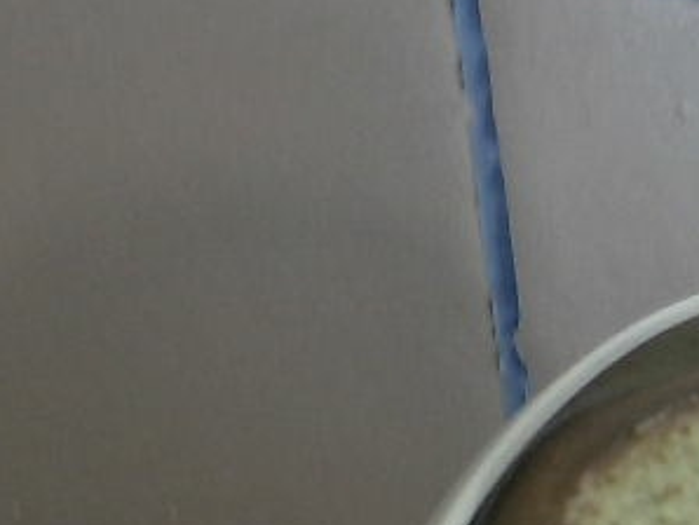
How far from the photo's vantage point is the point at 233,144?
0.255m

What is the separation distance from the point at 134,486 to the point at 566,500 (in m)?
0.110

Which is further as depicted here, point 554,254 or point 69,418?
point 554,254

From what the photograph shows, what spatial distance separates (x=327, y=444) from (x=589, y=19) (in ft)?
0.500

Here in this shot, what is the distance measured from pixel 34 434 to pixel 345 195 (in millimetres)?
98

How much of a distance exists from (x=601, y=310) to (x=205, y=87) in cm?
13.0

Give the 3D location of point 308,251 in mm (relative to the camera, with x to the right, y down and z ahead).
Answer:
(-10, -2, 261)

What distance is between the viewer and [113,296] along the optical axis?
9.10 inches

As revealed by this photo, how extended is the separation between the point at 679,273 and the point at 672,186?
0.085ft

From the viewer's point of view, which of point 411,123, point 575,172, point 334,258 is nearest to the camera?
point 334,258

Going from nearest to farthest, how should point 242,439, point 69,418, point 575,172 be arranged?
point 69,418, point 242,439, point 575,172

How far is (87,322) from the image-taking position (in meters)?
0.227

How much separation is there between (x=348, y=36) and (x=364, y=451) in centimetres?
10.3

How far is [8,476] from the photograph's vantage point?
0.211 metres

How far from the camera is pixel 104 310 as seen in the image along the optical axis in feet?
0.753

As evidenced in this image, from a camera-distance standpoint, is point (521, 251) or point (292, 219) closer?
point (292, 219)

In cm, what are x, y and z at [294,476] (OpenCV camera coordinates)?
(-1.3, 4.9, 24.8)

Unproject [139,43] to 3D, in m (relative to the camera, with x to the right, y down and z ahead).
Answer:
(-0.047, -0.049, 0.246)

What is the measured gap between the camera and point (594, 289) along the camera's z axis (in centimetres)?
31.1

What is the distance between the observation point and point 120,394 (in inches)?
8.98

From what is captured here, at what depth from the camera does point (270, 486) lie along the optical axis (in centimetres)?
24.4

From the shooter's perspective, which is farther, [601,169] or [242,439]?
[601,169]

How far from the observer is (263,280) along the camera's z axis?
25.3cm
